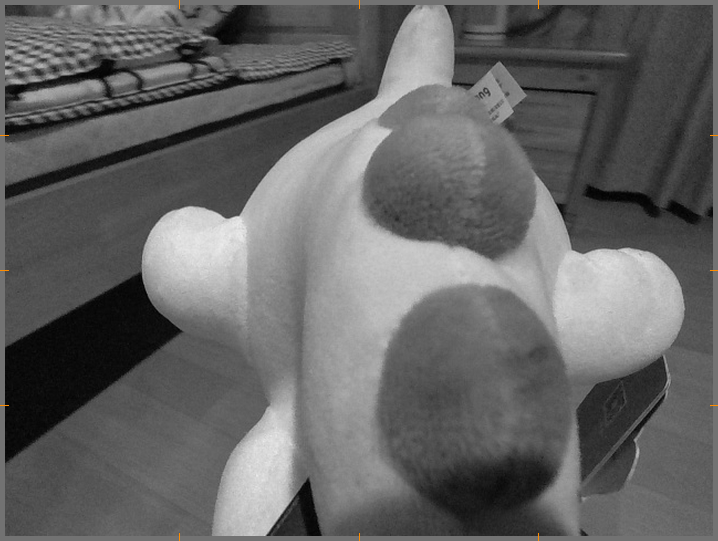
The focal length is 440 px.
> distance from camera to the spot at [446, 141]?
58 mm
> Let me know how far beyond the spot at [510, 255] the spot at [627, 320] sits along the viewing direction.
61 mm
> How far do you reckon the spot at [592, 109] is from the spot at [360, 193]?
1332 mm
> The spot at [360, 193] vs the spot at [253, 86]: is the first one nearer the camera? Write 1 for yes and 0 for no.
1
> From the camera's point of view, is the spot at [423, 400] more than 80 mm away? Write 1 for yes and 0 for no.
0
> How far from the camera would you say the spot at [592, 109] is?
1162 mm
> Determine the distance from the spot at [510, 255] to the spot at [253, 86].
843 mm
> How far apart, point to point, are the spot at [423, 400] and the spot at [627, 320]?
98 mm
